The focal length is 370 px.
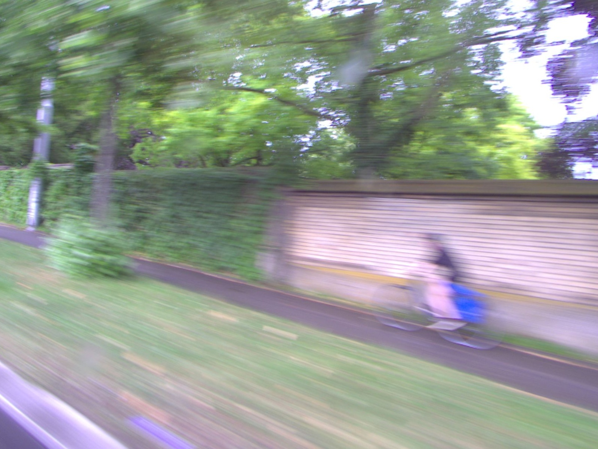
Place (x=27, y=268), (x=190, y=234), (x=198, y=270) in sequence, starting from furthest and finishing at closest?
1. (x=190, y=234)
2. (x=198, y=270)
3. (x=27, y=268)

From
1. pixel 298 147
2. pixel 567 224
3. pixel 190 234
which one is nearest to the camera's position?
pixel 567 224

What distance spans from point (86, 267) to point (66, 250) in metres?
0.39

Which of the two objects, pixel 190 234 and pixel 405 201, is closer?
pixel 405 201

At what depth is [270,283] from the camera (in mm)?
8218

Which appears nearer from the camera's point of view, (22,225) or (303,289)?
(303,289)

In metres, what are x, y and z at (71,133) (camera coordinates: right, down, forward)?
(-11.24, -4.31, 18.41)

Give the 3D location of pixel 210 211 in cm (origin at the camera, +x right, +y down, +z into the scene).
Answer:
(-227, -32, 952)

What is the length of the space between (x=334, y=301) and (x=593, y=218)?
4435mm

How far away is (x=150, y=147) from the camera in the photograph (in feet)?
110

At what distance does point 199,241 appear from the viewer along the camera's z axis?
9.76 m

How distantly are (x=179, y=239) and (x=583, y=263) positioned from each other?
28.9 feet

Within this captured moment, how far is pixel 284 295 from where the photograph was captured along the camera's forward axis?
7698 millimetres

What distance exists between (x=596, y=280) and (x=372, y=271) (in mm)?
3523

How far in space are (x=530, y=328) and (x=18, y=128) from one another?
51.9 ft

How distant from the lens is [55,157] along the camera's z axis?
1690 cm

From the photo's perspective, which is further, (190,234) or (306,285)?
(190,234)

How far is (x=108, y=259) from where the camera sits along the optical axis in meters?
6.11

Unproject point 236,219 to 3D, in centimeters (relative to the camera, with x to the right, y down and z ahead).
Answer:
(-157, -11, 923)

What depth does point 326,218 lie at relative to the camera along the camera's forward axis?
803 cm

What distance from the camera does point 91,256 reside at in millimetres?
5940

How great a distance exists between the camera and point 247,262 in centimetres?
876

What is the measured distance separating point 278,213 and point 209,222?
2306mm
